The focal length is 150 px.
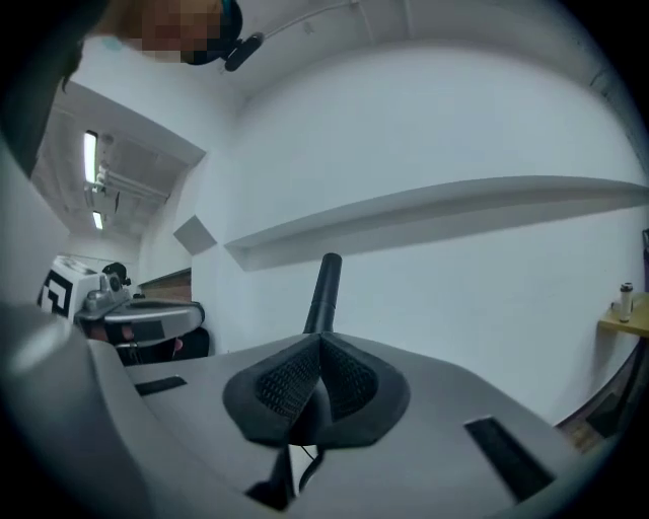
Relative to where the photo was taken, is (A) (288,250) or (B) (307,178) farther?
(A) (288,250)

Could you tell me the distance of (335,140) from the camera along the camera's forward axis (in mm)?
590

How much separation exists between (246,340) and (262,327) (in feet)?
0.47

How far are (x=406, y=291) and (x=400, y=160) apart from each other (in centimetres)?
49.4

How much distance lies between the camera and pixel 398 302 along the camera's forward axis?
558 millimetres

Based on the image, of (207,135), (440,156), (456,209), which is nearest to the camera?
(440,156)

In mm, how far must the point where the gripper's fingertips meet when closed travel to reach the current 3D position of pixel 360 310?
555

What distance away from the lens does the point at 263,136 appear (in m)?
0.82

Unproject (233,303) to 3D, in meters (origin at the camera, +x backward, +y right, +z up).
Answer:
(-0.788, -0.521, -0.267)

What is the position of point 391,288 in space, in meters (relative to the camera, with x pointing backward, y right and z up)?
(-0.575, 0.270, -0.124)

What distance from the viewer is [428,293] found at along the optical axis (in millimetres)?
517

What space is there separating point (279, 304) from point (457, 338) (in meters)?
0.83

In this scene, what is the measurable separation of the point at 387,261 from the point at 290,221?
17.07 inches

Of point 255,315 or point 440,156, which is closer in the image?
point 440,156

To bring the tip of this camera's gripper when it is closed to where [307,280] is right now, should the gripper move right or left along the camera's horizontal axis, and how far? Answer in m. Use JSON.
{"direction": "left", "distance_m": 0.072}

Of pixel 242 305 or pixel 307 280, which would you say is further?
pixel 242 305

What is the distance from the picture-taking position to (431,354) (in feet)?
1.55

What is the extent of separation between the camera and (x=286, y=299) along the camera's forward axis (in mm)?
760

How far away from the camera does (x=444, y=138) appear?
0.41 m

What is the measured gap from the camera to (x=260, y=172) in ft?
2.47

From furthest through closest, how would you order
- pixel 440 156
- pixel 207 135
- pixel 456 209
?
1. pixel 207 135
2. pixel 456 209
3. pixel 440 156

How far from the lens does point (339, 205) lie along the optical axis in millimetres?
540

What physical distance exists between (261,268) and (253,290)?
0.483 ft

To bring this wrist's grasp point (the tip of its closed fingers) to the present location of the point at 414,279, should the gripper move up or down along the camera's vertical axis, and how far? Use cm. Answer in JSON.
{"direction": "down", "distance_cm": 3.3}

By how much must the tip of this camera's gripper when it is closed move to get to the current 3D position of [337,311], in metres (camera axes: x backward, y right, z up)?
(-0.543, 0.064, -0.187)

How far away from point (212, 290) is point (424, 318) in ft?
3.43

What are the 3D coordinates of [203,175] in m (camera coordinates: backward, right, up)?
(-0.715, -0.726, 0.489)
